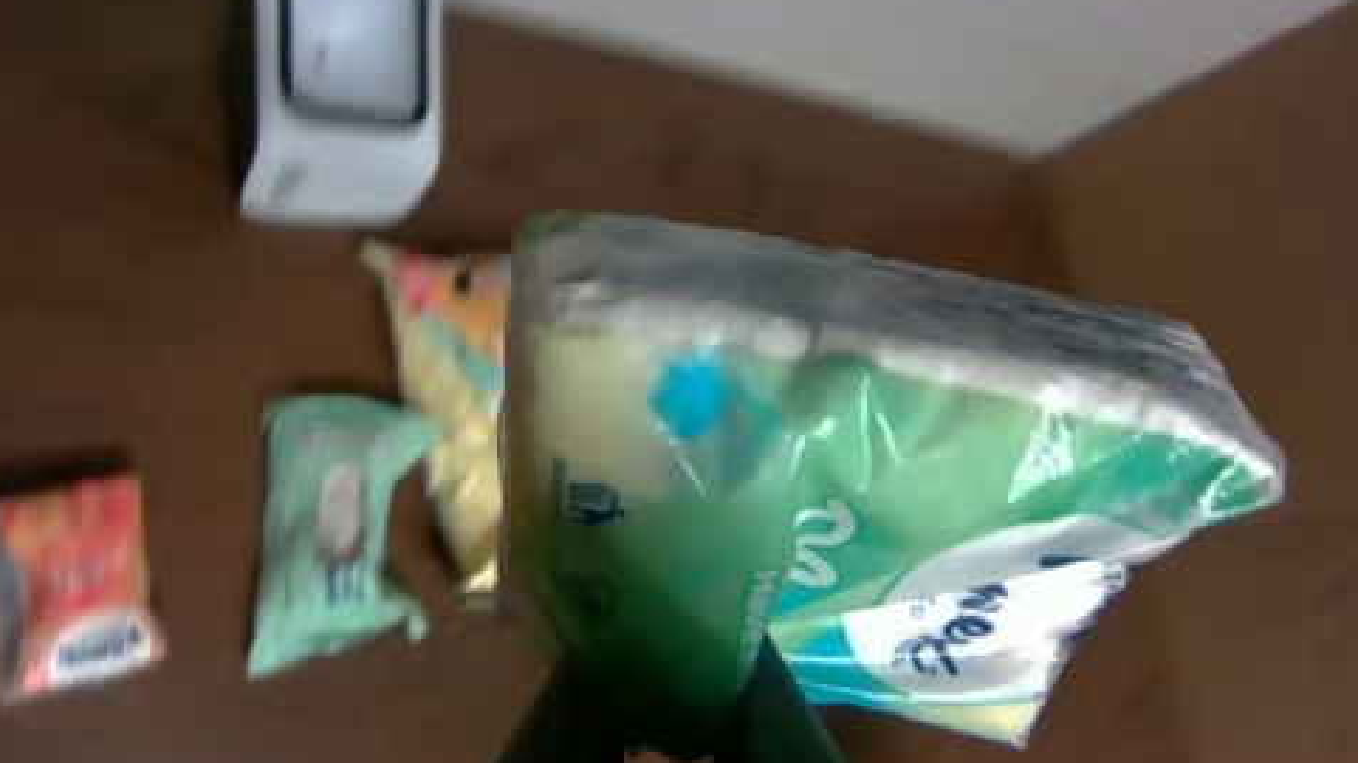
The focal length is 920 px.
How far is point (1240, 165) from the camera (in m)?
0.829
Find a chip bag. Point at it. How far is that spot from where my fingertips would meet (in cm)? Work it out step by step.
Where the fingertips would meet: pixel (644, 681), depth ≈ 9.5 cm
Chip bag: pixel (77, 637), depth ≈ 33.5 cm
Ahead = object depth − fingertip depth = 33.5 − 9.5 = 24.0 cm
Right of the fingertips ≈ -21.2 cm
Down from the fingertips ≈ 7.0 cm
Total distance = √(ahead² + right² + down²) = √(24.0² + (-21.2)² + 7.0²) = 32.8 cm
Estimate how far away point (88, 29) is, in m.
0.427
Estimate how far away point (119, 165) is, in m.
0.420
